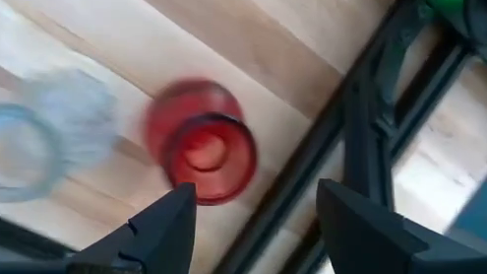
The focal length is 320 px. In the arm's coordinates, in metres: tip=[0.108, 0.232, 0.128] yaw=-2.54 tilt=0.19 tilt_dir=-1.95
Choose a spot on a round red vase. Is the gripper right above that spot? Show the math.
Round red vase: at (198, 135)
Spot straight below the gripper: (217, 125)
Gap right in the image ≈ -0.012 m
Gap up in the image ≈ -0.010 m
Image right, in the arm's axes = (cos(yaw), sin(yaw)) = (cos(-2.54), sin(-2.54)) = (-0.824, -0.566)
Image up, in the arm's axes = (-sin(yaw), cos(yaw)) = (0.566, -0.824)
Move = gap right × image right + gap up × image up = -0.012 × (-0.824, -0.566) + (-0.010) × (0.566, -0.824) = (0.004, 0.015) m
New position = tip + move = (0.108, 0.232) + (0.004, 0.015) = (0.112, 0.247) m
Distance to move = √(0.004² + 0.015²) = 0.016 m
Lined up (within 0.02 m)? 0.016 < 0.02, so yes
